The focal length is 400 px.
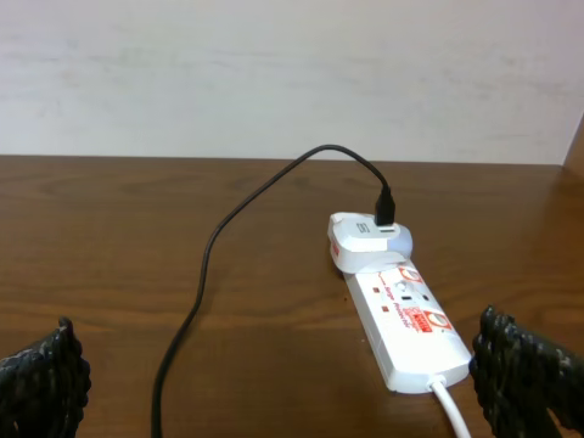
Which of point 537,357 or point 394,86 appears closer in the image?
point 537,357

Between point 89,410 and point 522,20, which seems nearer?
point 89,410

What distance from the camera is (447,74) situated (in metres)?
0.589

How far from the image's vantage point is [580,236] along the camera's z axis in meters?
0.486

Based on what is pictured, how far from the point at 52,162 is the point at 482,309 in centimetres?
57.1

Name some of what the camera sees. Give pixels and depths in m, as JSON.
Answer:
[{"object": "strip", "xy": [402, 318], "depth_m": 0.303}, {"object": "pale wall", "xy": [248, 73], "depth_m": 0.551}]

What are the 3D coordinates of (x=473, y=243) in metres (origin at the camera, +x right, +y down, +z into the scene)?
(0.203, 0.028, 0.453)

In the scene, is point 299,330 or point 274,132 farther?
point 274,132

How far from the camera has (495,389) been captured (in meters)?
0.084

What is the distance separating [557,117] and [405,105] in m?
0.253

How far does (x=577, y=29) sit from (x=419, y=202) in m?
0.346

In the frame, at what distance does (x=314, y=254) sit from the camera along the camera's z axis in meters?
0.410

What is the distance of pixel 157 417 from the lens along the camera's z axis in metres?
0.243

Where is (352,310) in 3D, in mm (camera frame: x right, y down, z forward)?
(51, 79, 344)

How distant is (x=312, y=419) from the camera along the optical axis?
256mm

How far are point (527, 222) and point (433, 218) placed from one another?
4.77 inches

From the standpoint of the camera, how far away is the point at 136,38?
507 mm

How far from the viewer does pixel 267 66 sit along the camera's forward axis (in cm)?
55.0
